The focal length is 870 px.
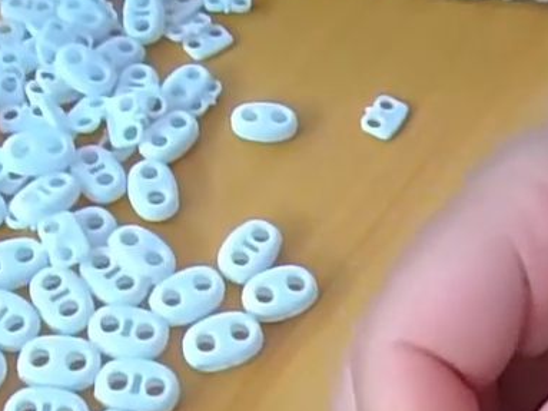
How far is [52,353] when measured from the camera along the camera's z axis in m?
0.240

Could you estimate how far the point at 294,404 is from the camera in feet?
0.799

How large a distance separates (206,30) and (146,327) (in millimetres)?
126

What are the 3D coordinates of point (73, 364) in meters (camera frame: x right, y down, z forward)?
(-0.055, 0.043, 0.240)

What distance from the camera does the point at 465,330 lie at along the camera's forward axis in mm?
131

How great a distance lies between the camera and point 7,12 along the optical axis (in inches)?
12.60

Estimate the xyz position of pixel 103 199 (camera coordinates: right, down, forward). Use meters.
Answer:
(-0.054, -0.002, 0.273)

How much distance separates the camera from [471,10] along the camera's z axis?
13.42 inches

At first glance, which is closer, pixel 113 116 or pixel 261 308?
pixel 261 308

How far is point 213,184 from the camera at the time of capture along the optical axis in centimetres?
28.3

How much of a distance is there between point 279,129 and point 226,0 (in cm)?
6.7

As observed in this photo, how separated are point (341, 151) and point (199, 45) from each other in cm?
6.9

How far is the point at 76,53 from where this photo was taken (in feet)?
0.969

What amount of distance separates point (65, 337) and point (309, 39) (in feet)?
0.486

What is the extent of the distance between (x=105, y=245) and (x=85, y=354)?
1.38 inches

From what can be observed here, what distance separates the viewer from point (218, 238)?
0.272m

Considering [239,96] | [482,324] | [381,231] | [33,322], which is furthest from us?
[239,96]

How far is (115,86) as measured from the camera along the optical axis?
11.76 inches

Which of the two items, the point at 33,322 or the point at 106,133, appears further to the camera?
the point at 106,133

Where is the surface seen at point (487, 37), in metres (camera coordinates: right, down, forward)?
(0.083, -0.065, 0.336)

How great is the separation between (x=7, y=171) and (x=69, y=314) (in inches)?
2.22

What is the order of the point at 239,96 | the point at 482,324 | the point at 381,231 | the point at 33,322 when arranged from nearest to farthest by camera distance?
the point at 482,324, the point at 33,322, the point at 381,231, the point at 239,96
